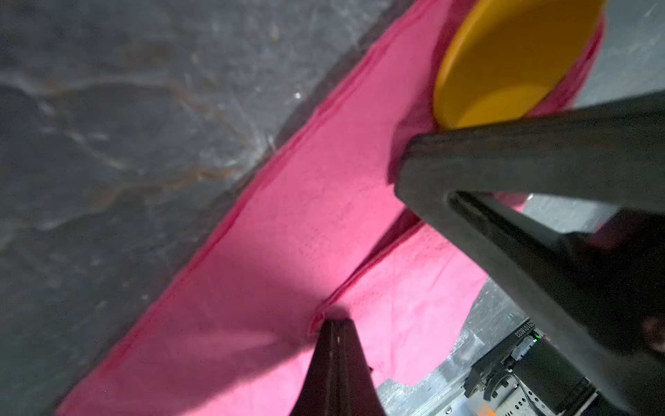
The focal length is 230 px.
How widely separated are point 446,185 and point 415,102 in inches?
0.92

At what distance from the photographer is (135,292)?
0.177 feet

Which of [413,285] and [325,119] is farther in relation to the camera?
[413,285]

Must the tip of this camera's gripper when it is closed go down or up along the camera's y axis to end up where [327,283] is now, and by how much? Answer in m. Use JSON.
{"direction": "up", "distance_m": 0.025}

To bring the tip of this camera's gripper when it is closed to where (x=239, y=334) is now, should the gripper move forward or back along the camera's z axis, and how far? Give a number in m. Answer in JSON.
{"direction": "back", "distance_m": 0.023}

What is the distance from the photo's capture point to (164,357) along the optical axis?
6.2cm

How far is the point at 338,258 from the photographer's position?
77 millimetres

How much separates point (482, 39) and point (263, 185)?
66mm

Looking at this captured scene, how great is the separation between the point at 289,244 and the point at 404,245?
44mm

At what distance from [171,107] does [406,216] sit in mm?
72

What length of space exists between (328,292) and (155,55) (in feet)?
0.24

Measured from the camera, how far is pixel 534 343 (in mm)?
296

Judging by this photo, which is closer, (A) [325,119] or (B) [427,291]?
(A) [325,119]

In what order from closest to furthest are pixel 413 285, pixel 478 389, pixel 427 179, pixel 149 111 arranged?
pixel 149 111 < pixel 427 179 < pixel 413 285 < pixel 478 389

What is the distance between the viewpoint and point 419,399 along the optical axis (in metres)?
0.22

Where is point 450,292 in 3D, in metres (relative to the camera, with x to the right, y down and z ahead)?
(0.059, 0.044, 0.120)

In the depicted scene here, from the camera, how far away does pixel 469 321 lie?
0.623 feet

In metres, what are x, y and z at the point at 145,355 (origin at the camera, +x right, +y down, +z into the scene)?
(-0.049, 0.037, 0.060)

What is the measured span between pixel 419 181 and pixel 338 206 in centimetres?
2.4

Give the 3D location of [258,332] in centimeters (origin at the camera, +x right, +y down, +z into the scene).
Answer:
(-2.5, 3.9, 7.4)

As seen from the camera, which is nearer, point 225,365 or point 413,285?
point 225,365

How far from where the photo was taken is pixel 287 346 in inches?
3.28

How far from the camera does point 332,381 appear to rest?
0.217ft

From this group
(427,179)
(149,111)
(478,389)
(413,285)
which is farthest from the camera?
(478,389)

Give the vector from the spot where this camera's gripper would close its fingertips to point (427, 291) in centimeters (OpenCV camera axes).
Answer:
(4.3, -1.1, 1.5)

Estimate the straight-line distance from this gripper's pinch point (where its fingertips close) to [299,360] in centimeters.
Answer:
1.6

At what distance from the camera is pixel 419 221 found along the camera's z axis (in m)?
0.09
